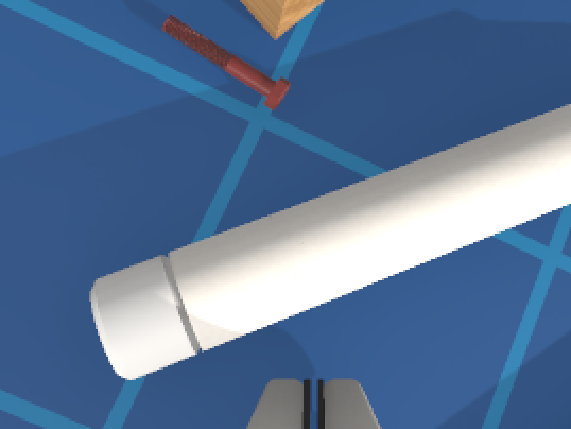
| distance between the marker @ (391,221) and the point at (540,408) | 4.2 cm |
| the point at (342,385) camera depth | 9.7 cm |
| Distance (the point at (177,54), the bolt @ (228,62)) | 0.9 cm |
| the bolt @ (228,62) depth value | 10.2 cm |
